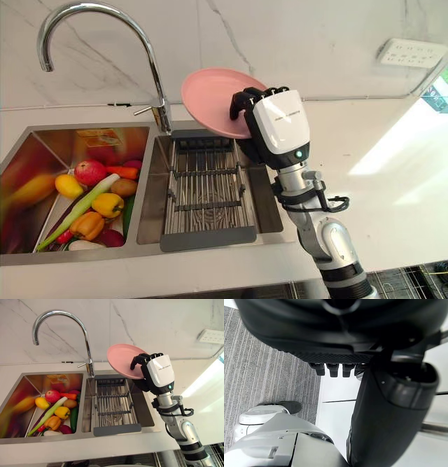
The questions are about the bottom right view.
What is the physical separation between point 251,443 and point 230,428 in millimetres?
603

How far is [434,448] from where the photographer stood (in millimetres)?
88

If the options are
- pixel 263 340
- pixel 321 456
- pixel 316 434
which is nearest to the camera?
pixel 263 340

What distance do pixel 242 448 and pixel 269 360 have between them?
58.9 cm

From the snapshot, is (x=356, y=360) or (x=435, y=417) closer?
(x=356, y=360)

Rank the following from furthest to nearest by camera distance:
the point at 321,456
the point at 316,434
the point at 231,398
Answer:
the point at 231,398 → the point at 316,434 → the point at 321,456

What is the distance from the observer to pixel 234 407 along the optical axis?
47.6cm

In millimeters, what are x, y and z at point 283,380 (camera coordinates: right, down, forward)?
(-304, -44, 557)

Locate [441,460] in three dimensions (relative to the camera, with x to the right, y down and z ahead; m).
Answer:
(0.083, 0.059, 0.084)

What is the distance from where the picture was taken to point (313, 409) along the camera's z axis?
601 millimetres

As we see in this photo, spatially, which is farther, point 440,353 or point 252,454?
point 440,353

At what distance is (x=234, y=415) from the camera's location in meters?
0.47

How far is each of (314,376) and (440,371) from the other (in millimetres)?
580

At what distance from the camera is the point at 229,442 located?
1.519 ft

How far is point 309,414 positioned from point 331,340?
23.43 inches

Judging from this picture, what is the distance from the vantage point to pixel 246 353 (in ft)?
1.67

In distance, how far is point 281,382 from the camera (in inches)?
21.75

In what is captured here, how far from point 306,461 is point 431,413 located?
113mm

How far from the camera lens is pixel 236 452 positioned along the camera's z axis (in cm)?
6.8

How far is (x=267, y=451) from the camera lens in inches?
2.82

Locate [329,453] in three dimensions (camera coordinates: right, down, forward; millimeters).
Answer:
(-10, 54, 87)

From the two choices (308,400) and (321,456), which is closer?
(321,456)

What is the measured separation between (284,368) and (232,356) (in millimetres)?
228
